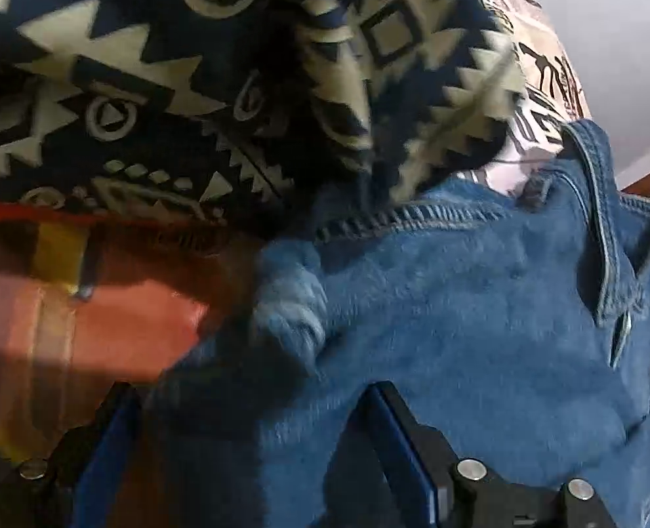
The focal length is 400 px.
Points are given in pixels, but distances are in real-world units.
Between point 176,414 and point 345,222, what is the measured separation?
7.4 centimetres

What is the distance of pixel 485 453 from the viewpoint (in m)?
0.121

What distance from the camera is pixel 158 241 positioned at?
140 millimetres

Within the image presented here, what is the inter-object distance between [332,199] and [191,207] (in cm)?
3.9

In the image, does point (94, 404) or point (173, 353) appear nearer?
point (94, 404)

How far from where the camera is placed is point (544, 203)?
172 millimetres

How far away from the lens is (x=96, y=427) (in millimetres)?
74

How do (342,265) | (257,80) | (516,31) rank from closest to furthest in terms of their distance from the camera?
(257,80) → (342,265) → (516,31)

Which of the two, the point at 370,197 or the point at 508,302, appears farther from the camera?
the point at 508,302

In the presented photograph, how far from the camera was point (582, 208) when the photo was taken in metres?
0.174

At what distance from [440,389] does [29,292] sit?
0.138m

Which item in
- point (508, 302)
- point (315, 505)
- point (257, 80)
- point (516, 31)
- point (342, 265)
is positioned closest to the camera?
point (257, 80)

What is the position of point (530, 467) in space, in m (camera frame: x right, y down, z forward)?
(0.082, 0.074, 0.125)

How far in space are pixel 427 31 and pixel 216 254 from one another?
0.107 meters

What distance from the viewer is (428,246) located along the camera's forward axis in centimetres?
14.4

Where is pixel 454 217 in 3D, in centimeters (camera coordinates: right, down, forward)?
(5.1, -1.8, 15.1)

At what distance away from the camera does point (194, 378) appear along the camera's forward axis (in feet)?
0.300

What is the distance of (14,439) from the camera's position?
8.0 centimetres

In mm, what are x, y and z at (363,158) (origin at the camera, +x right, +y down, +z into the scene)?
(8, -21, 77)

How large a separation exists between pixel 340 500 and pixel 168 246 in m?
0.105

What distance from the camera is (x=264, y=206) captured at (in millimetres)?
111

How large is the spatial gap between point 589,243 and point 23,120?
0.762ft

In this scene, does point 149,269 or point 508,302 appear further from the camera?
point 508,302
